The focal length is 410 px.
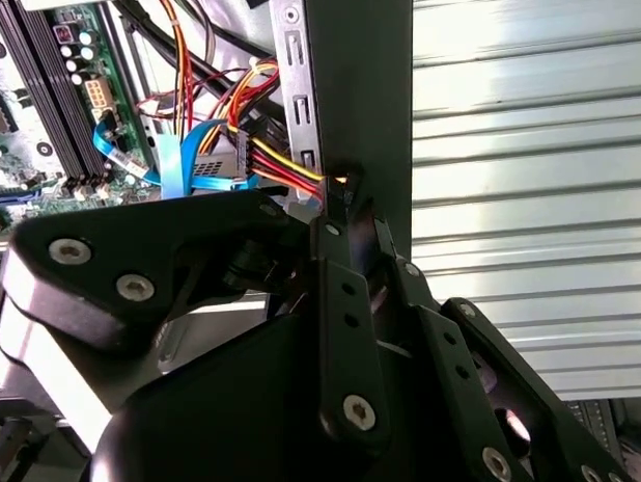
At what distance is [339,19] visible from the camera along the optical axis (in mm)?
141

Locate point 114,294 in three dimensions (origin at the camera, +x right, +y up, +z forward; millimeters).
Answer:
(-35, -9, 69)

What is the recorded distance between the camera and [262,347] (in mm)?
79

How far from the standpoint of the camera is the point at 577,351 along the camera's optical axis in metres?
0.48

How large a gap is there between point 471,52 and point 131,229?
305mm

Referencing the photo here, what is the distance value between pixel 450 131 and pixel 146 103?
0.25 m

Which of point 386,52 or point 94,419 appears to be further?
point 386,52

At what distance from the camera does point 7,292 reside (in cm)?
7.1

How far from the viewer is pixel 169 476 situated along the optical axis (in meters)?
0.05

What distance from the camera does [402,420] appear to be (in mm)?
79

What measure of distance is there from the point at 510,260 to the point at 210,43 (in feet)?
1.10

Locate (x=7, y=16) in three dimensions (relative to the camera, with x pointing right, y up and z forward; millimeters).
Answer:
(-216, 155, 278)

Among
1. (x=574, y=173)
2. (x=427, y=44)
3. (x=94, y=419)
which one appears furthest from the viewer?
(x=574, y=173)

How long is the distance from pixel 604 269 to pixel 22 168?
1.823 ft

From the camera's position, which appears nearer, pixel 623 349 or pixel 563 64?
pixel 563 64

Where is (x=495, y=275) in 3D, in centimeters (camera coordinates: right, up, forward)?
(18.0, -3.6, 42.4)

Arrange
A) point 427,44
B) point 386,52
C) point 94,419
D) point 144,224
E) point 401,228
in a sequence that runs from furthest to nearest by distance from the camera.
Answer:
point 427,44 > point 401,228 > point 386,52 > point 144,224 > point 94,419

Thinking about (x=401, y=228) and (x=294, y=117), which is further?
(x=401, y=228)

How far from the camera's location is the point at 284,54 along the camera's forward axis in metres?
0.15

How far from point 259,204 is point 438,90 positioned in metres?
0.26

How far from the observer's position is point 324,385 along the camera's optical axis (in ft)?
0.22

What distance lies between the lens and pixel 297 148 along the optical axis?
171 mm

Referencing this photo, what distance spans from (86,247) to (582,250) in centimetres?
44.6
